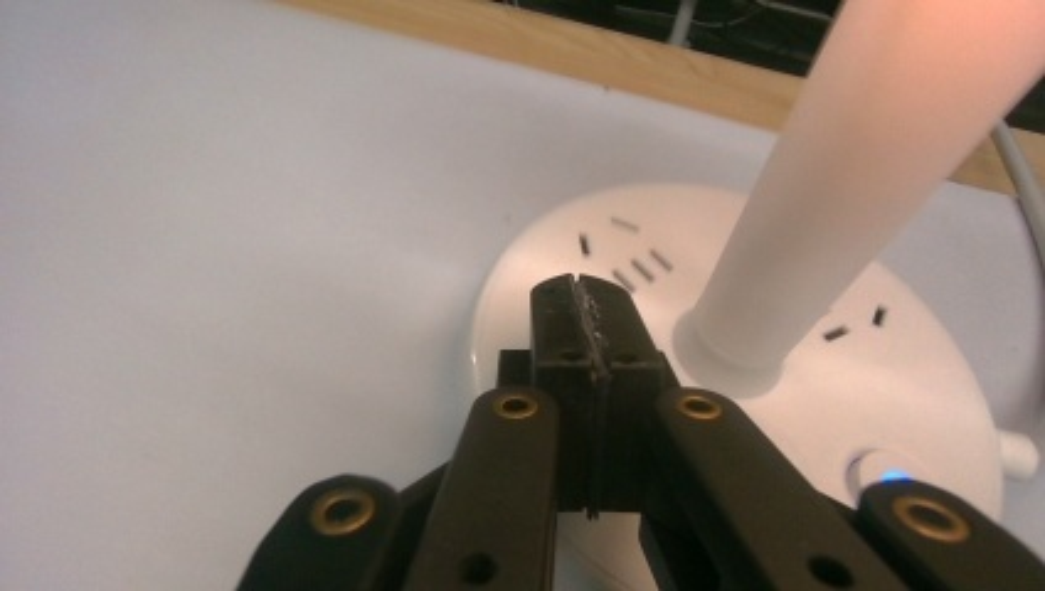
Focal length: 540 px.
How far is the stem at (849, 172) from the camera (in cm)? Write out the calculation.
True size ≈ 2.2 cm
Endpoints: (788, 120), (906, 222)
Size in the image = sqrt((906 - 788)^2 + (222 - 120)^2) = 156 px
Depth = focal length * true size / size in the image = 540 * 2.2 / 156 = 7.6 cm
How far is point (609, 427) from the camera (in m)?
0.076
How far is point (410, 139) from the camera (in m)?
0.208
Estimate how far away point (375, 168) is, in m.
0.196
